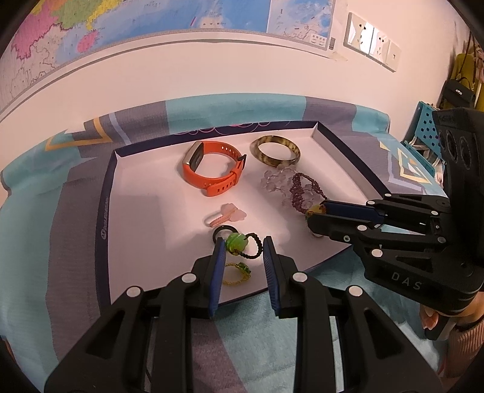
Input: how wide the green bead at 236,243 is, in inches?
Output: 0.5 in
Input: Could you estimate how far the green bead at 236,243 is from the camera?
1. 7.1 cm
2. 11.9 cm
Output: 2
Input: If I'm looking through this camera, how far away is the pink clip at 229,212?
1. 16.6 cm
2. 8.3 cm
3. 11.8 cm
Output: 1
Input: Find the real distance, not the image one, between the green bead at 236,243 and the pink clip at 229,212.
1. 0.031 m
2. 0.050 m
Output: 2
